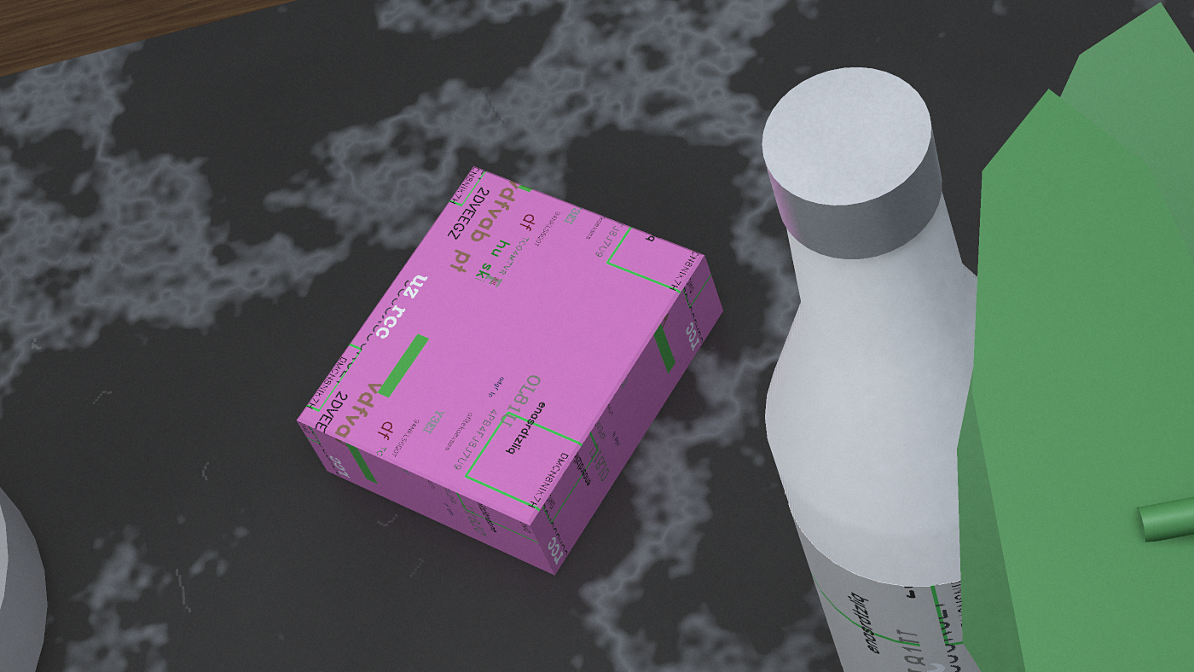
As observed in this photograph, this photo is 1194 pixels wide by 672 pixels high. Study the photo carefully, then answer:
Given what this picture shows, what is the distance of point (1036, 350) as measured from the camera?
30.2 centimetres

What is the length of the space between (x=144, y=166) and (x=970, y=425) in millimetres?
474

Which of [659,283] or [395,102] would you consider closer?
[659,283]

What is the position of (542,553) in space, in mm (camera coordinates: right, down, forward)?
(-14, 56, 703)

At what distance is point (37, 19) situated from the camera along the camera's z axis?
214.5cm

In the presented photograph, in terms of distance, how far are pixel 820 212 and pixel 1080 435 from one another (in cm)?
18.1

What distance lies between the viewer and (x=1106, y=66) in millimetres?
394

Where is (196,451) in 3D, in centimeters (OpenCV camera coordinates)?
(-11.1, 3.2, 76.0)

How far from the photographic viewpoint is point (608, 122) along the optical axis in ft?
2.592

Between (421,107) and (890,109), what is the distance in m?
0.343

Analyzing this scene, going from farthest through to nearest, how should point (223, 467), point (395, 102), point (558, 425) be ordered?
1. point (395, 102)
2. point (223, 467)
3. point (558, 425)

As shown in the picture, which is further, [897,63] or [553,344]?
[897,63]

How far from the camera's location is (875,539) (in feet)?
1.793

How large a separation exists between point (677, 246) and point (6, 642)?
204mm

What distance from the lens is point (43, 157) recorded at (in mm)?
830

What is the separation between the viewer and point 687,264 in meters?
0.721

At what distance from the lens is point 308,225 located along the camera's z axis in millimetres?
794

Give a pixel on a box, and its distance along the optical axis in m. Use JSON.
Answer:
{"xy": [513, 367], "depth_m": 0.716}
